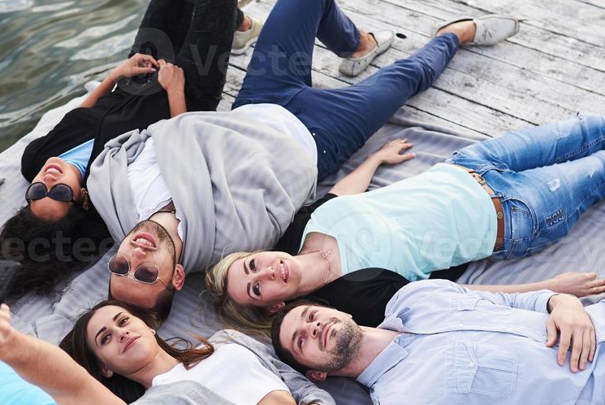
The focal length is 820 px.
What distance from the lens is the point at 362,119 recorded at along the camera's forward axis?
4.26 m

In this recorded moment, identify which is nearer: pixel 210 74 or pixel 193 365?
pixel 193 365

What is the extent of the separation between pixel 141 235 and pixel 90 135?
3.25 feet

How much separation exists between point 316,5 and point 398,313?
1.89 meters

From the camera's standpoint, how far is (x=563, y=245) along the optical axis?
12.6 ft

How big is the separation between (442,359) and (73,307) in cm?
163

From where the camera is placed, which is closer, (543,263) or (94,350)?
(94,350)

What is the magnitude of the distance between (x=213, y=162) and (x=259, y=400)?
1.29 m

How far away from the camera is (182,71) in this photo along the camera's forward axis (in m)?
4.33

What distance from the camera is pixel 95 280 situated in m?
3.68

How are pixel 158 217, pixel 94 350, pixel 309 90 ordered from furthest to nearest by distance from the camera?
pixel 309 90 → pixel 158 217 → pixel 94 350

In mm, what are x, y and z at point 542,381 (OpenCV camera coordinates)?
(816, 617, 2894)

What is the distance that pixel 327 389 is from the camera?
325 cm

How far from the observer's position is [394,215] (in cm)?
354

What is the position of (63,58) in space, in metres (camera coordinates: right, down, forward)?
(-1.73, -1.04, 5.84)

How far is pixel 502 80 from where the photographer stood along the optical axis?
15.8 feet

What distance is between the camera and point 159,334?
346 centimetres

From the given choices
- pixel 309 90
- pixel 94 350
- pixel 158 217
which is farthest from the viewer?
pixel 309 90

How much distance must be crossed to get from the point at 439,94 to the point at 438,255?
4.83 feet

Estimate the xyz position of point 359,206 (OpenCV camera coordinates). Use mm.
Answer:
(233, 23, 3512)

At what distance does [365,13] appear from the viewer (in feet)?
17.6

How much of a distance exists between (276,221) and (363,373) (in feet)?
2.90

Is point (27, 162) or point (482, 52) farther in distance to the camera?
point (482, 52)
